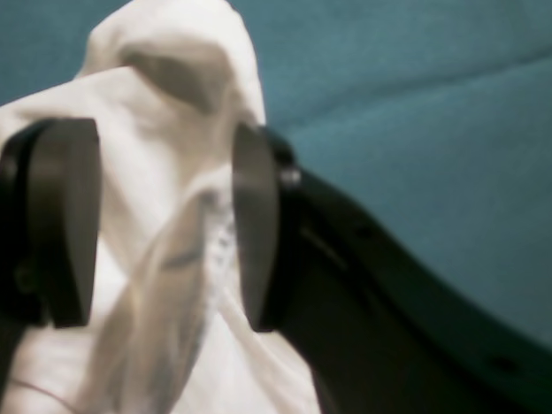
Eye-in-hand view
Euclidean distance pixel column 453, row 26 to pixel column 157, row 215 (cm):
15.3
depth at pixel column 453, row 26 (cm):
21.8
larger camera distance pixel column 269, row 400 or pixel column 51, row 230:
pixel column 269, row 400
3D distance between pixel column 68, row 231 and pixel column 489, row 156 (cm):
17.9
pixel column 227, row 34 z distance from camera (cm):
12.6
